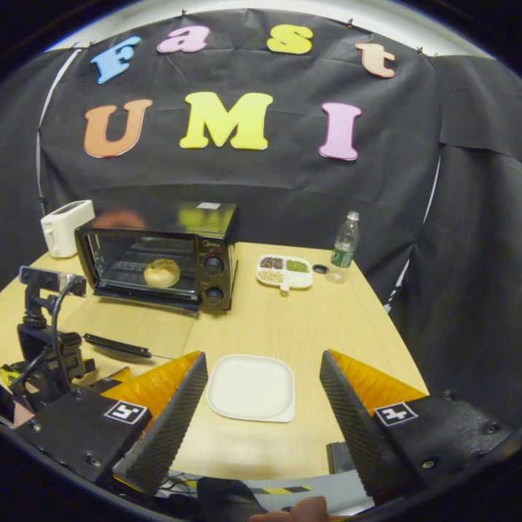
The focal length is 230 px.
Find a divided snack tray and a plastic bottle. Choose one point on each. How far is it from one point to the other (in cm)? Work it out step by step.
Divided snack tray: pixel (273, 274), depth ~ 62.6 cm
Plastic bottle: pixel (347, 234), depth ~ 58.3 cm
Gap in the image plane ~ 22.9 cm
Depth gap = 62.6 - 58.3 = 4.3 cm
Straight-line distance = sqrt(gap in the image plane**2 + depth gap**2) = sqrt(22.9**2 + 4.3**2) = 23.3 cm
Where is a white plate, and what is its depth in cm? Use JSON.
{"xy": [251, 388], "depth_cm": 33.0}
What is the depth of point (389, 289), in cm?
111.1
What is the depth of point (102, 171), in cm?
74.4
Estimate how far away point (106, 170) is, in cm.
74.7
